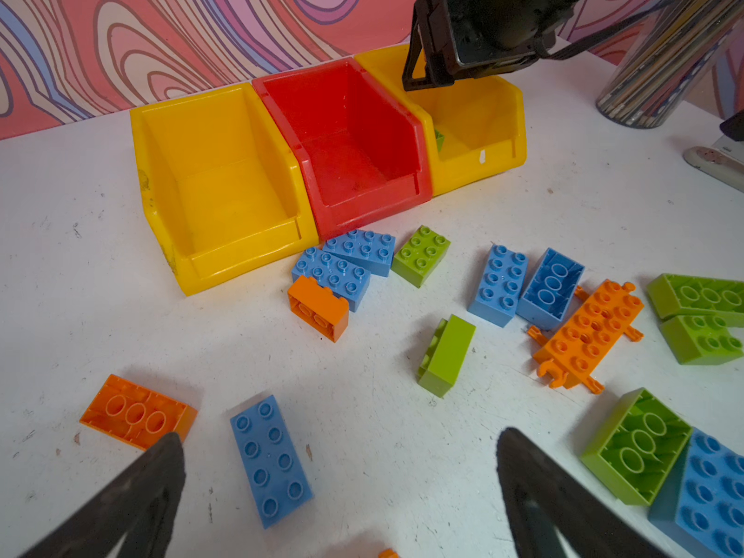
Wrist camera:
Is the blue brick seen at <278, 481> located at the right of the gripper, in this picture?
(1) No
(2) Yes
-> 1
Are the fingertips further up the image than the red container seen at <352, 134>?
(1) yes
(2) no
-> 2
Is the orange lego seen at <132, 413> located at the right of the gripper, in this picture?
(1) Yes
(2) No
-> 2
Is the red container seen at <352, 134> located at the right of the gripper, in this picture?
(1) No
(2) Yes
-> 2
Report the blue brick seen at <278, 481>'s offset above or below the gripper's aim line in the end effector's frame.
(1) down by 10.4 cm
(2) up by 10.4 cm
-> 1
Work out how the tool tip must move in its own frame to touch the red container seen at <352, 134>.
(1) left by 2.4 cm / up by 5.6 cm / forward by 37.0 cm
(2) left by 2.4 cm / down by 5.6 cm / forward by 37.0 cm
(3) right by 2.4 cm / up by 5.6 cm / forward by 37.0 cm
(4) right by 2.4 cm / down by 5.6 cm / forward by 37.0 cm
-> 3
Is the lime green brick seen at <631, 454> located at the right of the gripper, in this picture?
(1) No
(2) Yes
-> 2
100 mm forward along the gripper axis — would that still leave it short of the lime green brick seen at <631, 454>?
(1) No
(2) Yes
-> 1
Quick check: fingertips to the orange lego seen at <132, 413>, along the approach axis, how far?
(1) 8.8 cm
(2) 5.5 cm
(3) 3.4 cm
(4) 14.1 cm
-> 1
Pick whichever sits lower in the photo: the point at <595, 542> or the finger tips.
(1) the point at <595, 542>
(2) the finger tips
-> 1
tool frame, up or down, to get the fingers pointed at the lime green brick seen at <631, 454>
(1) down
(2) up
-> 1
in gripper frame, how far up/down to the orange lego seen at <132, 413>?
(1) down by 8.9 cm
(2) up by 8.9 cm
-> 1
